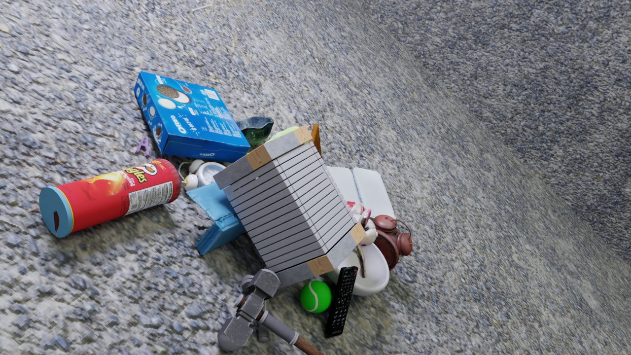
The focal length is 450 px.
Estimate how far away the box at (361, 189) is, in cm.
124.6
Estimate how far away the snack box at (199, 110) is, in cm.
101.5
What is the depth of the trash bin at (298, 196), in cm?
86.1
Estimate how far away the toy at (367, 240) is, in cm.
99.6
